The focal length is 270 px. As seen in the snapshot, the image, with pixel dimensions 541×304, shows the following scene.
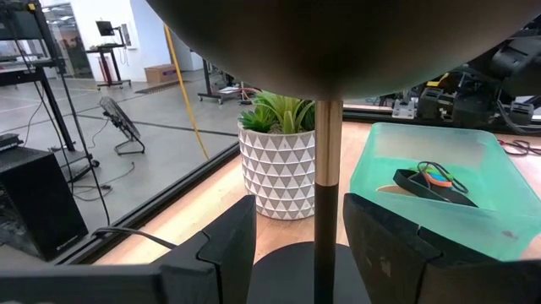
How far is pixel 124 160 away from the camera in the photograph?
252.2 centimetres

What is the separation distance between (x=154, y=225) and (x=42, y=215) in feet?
4.904

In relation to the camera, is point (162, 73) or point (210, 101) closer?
point (210, 101)

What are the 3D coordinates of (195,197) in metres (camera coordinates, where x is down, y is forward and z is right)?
(0.074, 0.474, -0.134)

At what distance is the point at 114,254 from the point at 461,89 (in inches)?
25.20

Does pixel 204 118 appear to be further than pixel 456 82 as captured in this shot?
Yes

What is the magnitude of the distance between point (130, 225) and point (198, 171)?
17.0cm

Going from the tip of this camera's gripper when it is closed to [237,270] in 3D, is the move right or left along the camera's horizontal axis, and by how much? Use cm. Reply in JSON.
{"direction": "left", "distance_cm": 2.0}

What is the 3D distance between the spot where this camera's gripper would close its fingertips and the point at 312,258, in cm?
19.5

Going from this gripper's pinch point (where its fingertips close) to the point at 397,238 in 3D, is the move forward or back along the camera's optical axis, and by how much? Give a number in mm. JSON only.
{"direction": "back", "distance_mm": 42}

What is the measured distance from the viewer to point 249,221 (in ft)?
0.286

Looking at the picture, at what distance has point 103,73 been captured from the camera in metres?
4.816

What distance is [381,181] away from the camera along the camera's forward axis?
1.514 feet

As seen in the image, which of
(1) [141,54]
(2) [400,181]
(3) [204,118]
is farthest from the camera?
(1) [141,54]

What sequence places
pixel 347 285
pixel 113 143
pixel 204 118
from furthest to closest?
pixel 204 118 → pixel 113 143 → pixel 347 285

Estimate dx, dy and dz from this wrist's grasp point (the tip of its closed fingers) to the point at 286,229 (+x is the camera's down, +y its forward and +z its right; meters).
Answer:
(0.081, 0.256, 0.008)

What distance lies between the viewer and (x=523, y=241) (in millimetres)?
266

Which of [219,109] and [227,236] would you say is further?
[219,109]

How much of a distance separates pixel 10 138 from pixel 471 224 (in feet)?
7.188

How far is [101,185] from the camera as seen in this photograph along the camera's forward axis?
211.3 centimetres

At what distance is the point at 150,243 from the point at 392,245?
13.75 inches

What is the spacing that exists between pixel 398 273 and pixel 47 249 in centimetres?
196.4

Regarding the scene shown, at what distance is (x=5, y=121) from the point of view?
3269mm

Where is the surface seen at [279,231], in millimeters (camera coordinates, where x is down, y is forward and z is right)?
(102, 363, 9)

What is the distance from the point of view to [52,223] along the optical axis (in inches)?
58.67

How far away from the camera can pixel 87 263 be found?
31.9 centimetres

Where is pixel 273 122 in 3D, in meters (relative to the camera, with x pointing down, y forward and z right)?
(-0.044, 0.366, 0.001)
